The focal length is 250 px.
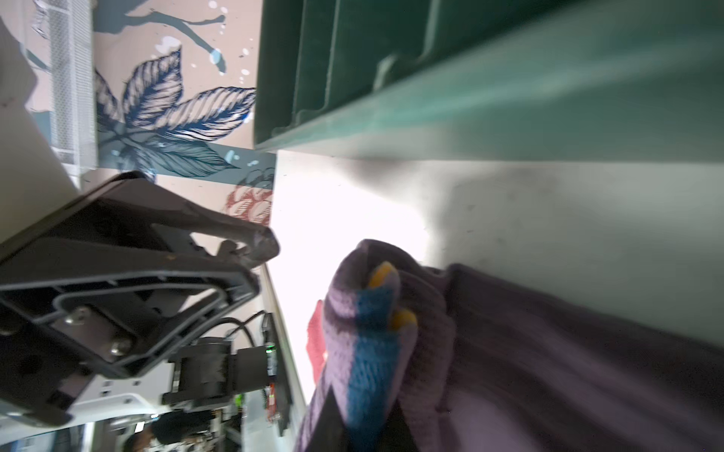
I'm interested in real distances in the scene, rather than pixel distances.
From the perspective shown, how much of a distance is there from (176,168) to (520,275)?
2.236 feet

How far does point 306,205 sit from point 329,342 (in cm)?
29.6

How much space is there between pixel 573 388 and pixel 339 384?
6.7 centimetres

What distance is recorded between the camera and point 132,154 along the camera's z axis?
0.53 metres

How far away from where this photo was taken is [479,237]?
0.359 ft

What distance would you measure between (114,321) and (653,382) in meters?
0.17

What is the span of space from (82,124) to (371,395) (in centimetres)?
71.1

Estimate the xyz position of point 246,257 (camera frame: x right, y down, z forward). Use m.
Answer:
(-0.053, 0.016, 0.118)

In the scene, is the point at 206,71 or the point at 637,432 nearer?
the point at 637,432

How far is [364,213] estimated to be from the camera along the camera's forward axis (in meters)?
0.20

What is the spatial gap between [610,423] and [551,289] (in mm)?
34

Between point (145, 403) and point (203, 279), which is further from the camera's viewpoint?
point (145, 403)

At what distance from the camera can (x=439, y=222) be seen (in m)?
0.13

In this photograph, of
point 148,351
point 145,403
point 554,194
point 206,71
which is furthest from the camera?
point 206,71

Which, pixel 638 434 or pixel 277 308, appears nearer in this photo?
pixel 638 434

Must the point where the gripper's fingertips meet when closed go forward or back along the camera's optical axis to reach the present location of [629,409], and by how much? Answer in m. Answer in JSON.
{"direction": "back", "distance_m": 0.031}

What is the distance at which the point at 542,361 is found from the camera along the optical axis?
7.8 cm

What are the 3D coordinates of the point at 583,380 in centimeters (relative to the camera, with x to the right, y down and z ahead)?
(6.3, 4.2, 7.1)

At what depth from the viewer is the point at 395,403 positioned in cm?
6.8

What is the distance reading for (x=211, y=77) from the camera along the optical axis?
1.795 feet

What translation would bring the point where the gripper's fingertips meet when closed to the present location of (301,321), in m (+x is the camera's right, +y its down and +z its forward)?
(-0.078, 0.075, 0.247)

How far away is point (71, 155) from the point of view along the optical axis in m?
0.49

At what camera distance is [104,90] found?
1.603ft

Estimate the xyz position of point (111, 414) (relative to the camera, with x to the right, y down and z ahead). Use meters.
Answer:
(-0.296, 0.214, 0.300)

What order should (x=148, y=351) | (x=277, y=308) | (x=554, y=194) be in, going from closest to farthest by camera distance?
(x=554, y=194)
(x=148, y=351)
(x=277, y=308)

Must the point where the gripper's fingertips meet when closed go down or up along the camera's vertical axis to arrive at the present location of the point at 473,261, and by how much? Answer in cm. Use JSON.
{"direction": "up", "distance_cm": 3.4}

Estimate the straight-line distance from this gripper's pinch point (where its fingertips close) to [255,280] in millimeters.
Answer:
51
